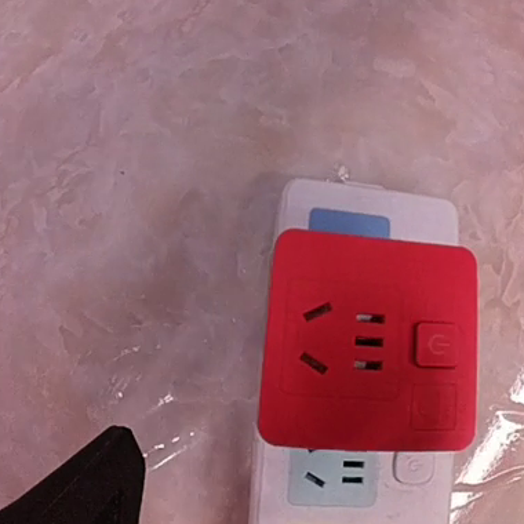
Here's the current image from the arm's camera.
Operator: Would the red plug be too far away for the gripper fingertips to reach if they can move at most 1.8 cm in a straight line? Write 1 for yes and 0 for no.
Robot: 1
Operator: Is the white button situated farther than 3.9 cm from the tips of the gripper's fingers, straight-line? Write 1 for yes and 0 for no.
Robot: 1
